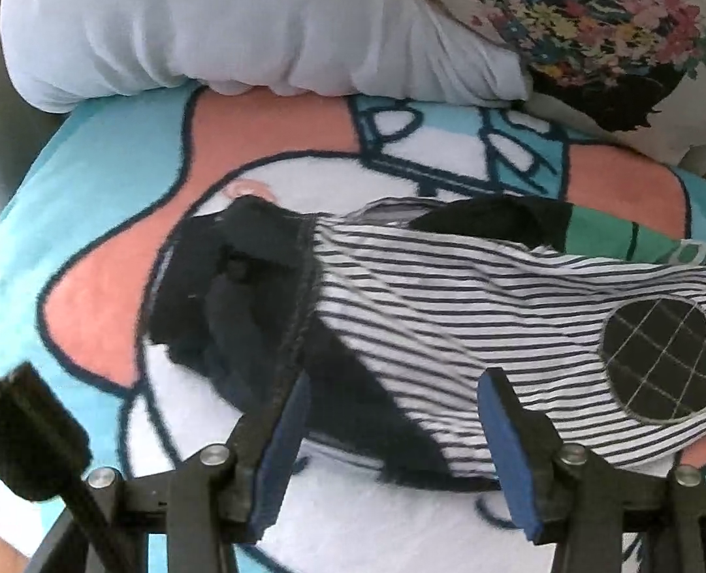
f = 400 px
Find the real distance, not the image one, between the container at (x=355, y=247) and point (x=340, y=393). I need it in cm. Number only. no container visible
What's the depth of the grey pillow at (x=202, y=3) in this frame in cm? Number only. 18.1
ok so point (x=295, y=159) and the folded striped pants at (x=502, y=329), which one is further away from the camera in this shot point (x=295, y=159)
